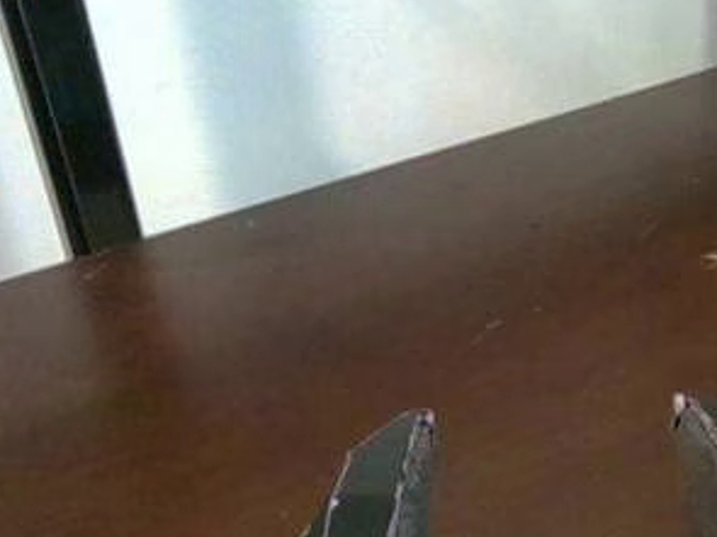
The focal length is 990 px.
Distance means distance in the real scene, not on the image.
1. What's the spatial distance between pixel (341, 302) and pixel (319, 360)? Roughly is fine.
2 inches
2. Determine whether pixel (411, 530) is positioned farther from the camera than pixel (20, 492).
no
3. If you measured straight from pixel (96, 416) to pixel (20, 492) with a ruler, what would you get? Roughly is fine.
Somewhere around 2 inches.
